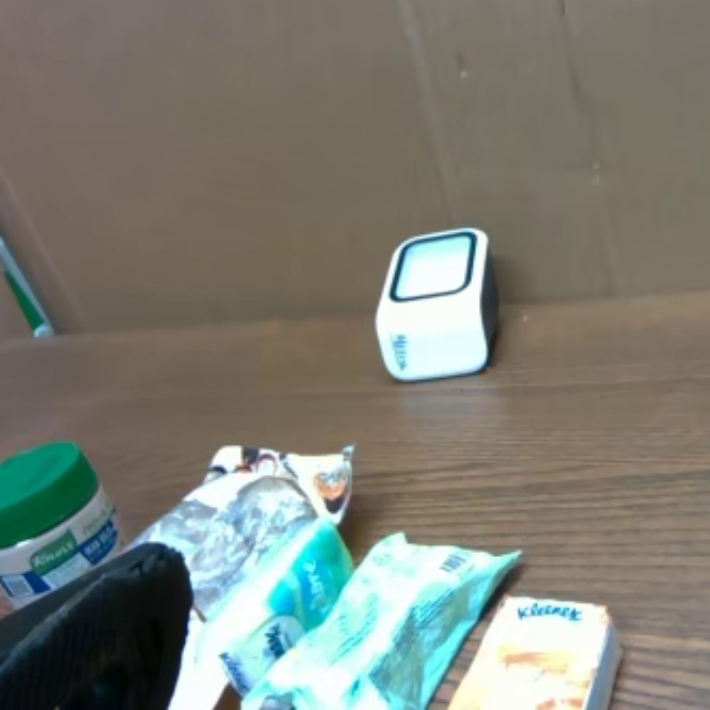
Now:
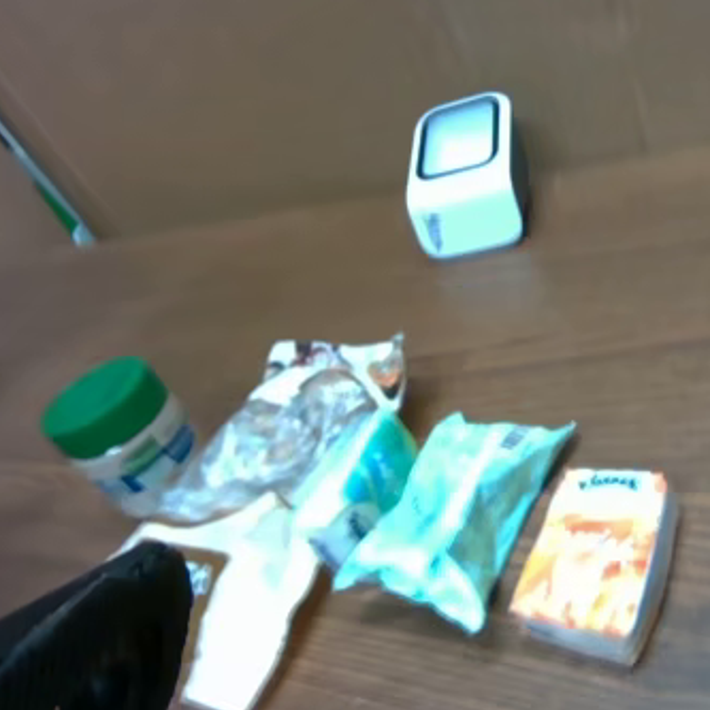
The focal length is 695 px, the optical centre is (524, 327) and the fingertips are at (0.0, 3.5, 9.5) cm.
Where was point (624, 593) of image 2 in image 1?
out of view
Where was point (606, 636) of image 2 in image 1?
out of view
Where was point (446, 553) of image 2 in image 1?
[368, 678]
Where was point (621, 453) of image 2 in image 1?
[565, 585]
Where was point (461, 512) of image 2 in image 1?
[390, 635]
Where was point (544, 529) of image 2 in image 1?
[477, 660]
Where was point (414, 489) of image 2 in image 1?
[344, 607]
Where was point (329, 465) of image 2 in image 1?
[256, 576]
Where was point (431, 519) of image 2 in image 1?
[357, 640]
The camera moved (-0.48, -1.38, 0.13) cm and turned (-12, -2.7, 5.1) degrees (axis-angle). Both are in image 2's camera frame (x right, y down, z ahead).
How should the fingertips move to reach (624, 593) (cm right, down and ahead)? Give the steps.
Match in image 1: out of view, so can't triangulate
Depth ≈ 26.8 cm
Right of the camera = (x − centre x) × depth ÷ focal length = (624 − 524) × 26.8 ÷ 695 = 3.9 cm
Down from the camera = (y − centre y) × depth ÷ focal length = (593 − 327) × 26.8 ÷ 695 = 10.3 cm
Offset = (right, down, depth) − fingertips = (3.9, 10.3, 26.8) − (0.0, 3.5, 9.5) = (3.9, 6.8, 17.3) cm
Between the fingers? no
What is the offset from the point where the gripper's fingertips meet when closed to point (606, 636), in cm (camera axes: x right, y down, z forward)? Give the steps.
Match in image 1: out of view, so can't triangulate
Depth ≈ 26.1 cm
Right of the camera = (x − centre x) × depth ÷ focal length = (606 − 524) × 26.1 ÷ 695 = 3.1 cm
Down from the camera = (y − centre y) × depth ÷ focal length = (636 − 327) × 26.1 ÷ 695 = 11.6 cm
Offset = (right, down, depth) − fingertips = (3.1, 11.6, 26.1) − (0.0, 3.5, 9.5) = (3.1, 8.1, 16.6) cm
Between the fingers? no
